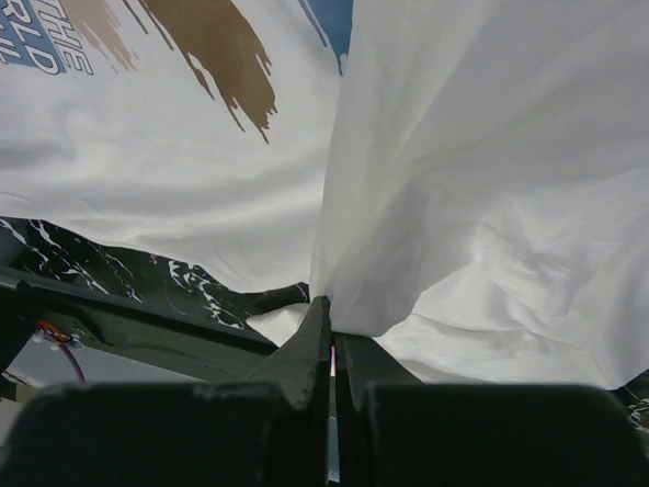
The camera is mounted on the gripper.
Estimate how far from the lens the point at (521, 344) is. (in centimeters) 22.9
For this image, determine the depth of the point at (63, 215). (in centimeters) 27.3
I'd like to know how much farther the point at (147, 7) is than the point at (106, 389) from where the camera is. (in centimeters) 11.8
